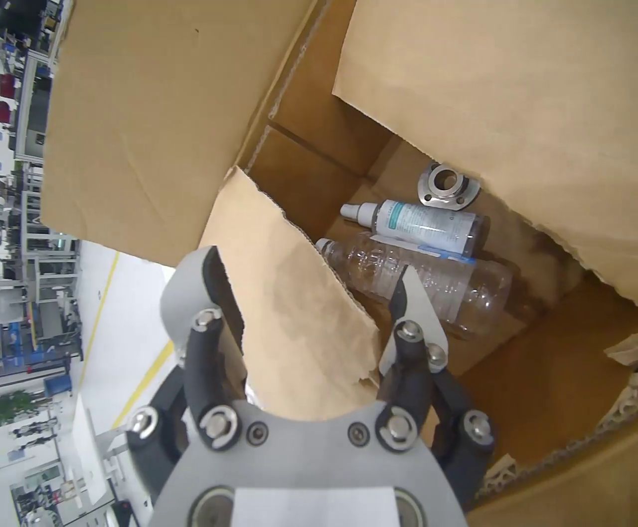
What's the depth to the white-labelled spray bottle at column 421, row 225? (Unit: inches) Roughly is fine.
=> It's about 9 inches away.
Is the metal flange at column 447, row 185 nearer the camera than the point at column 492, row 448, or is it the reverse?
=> The point at column 492, row 448 is in front.
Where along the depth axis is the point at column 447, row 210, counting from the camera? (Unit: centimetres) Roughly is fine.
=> Roughly 22 centimetres.
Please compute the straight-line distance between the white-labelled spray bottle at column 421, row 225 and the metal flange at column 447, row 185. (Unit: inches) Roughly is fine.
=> Straight line: 2 inches.
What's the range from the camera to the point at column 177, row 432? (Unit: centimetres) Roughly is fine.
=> I'd estimate 7 centimetres.
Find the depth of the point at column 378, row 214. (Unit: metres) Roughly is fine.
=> That's 0.24 metres.
